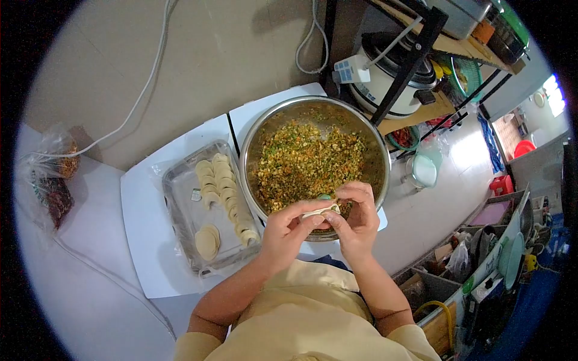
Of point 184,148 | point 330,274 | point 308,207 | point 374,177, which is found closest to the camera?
point 308,207

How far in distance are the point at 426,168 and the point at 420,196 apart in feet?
0.82

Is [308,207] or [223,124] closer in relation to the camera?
[308,207]

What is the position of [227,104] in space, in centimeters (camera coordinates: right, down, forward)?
(-23.0, -28.4, 56.7)

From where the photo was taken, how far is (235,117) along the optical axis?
55.6 cm

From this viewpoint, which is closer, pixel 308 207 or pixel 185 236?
pixel 308 207

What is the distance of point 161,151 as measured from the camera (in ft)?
1.75

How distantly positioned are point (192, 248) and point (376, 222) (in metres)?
0.49

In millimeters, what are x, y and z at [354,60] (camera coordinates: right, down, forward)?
(144, -302, 350)

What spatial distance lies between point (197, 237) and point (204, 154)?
25.3 centimetres

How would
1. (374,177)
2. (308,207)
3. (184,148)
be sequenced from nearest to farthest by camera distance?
(308,207)
(374,177)
(184,148)

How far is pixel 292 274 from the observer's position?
373 millimetres

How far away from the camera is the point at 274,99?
55.2cm

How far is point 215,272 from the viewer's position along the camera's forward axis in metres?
0.42

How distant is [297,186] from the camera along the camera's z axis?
483mm

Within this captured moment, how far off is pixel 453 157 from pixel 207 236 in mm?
2386

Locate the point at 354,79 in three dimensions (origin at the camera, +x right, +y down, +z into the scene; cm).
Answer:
(15.4, -27.5, 40.0)

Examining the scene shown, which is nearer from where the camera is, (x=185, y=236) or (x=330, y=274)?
(x=330, y=274)

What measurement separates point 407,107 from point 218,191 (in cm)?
60.3

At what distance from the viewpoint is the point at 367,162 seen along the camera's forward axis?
47.5cm

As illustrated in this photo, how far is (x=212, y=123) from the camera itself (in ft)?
1.89

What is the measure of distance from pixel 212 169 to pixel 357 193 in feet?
1.44

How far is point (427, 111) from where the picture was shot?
535 millimetres
